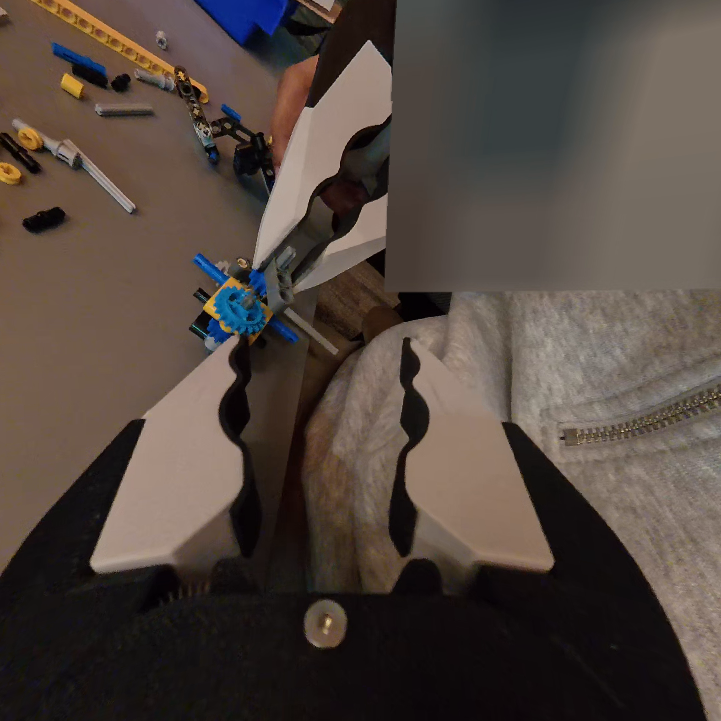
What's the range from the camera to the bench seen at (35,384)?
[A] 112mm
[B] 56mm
[A]
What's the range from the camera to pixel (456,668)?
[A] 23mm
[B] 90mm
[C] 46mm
[C]
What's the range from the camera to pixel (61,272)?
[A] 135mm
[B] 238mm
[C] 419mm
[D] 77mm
[A]
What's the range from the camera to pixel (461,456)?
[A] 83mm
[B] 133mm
[A]
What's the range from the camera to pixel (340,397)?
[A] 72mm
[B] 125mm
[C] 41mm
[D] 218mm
[D]
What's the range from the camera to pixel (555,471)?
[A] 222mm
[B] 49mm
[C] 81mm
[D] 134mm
[C]
